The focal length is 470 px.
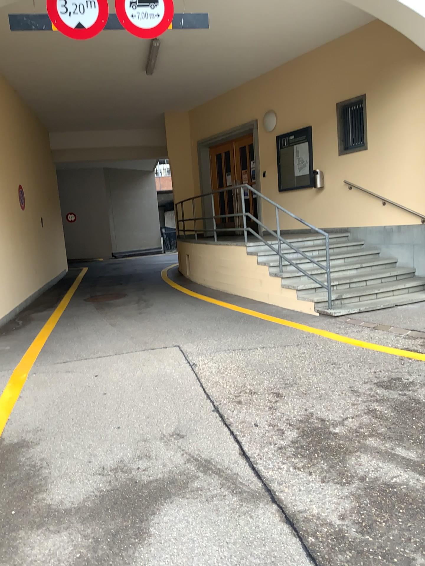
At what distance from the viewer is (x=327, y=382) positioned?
13.2ft

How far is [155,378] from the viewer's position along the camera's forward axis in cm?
440

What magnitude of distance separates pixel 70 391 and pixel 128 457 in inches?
53.5

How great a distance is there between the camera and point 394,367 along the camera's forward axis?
14.0ft

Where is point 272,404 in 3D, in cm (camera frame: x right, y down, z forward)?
(47, 99, 366)

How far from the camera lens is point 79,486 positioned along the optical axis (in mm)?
2779

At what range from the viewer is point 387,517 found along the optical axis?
231 centimetres

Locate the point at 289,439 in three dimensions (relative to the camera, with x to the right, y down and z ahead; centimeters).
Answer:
(52, 108, 310)

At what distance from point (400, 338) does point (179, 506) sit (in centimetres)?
332

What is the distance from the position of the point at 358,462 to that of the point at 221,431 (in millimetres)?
949

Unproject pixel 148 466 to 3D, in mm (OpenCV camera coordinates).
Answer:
(-393, 1181, 2928)

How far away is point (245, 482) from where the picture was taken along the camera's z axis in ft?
8.82

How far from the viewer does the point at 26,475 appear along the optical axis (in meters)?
2.94

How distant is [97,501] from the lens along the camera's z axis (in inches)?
103

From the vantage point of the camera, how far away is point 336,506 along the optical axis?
95.6 inches
